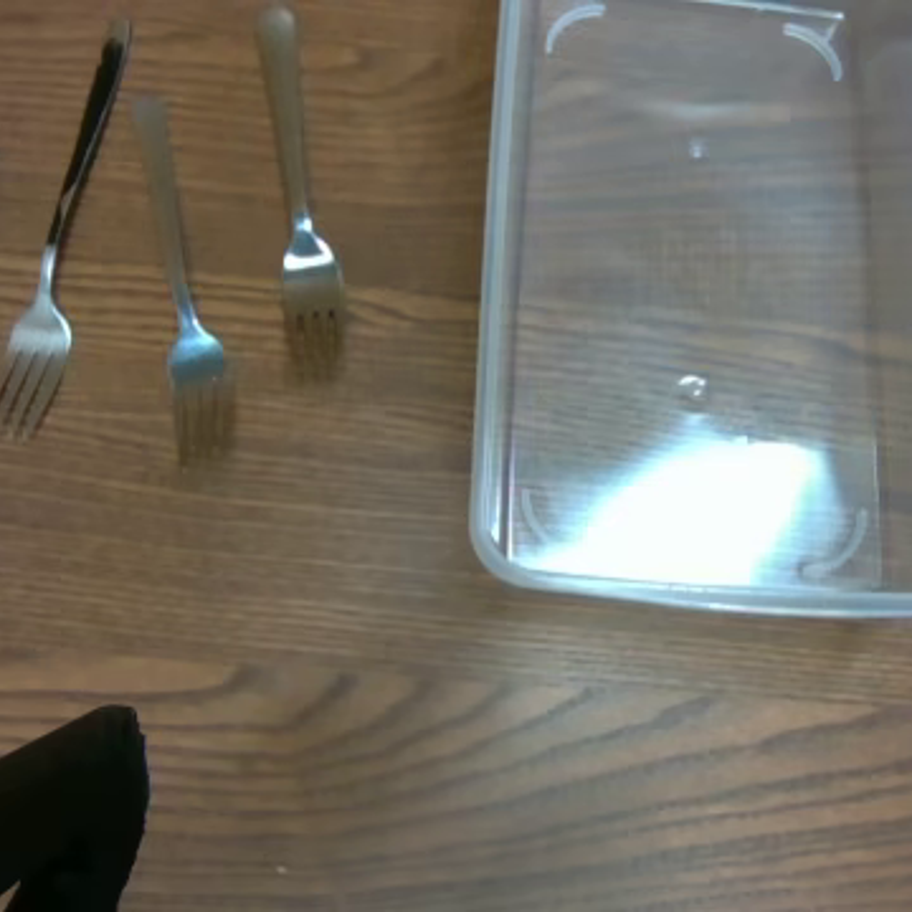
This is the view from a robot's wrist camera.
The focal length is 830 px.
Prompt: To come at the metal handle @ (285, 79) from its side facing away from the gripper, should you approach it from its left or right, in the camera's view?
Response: left

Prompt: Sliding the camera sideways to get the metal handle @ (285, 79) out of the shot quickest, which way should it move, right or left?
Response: right

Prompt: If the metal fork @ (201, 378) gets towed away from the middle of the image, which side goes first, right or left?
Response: left

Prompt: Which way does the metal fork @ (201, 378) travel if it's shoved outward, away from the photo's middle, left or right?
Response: left

